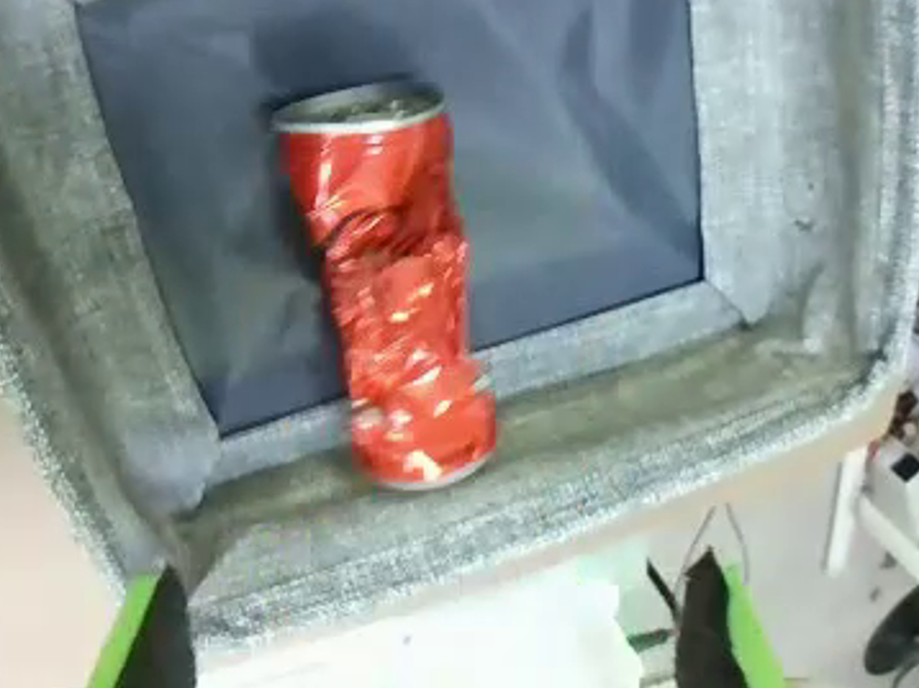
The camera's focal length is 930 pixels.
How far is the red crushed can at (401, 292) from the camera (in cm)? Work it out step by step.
True size ≈ 12.8 cm
Edge pixels: (352, 90), (448, 481)
Apparent size = sqrt((448 - 352)^2 + (481 - 90)^2) = 403 px
Distance from the camera = focal length * true size / apparent size = 930 * 12.8 / 403 = 29.5 cm
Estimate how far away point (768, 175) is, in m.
0.34
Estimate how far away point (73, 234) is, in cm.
27.9
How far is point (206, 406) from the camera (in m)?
0.32
